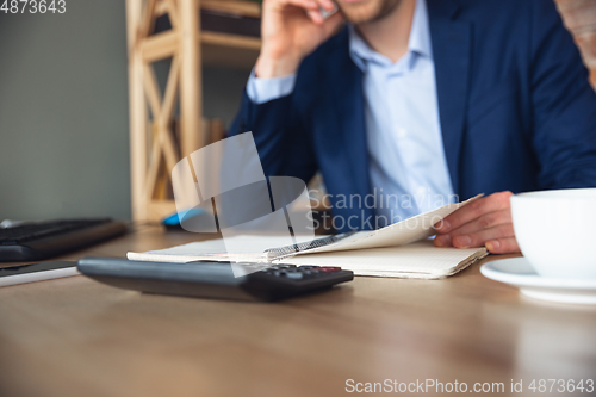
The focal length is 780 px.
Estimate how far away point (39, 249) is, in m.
0.753
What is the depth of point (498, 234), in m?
0.753
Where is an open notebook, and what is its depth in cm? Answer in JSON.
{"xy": [342, 252], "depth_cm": 70.4}
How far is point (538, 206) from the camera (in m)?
0.548
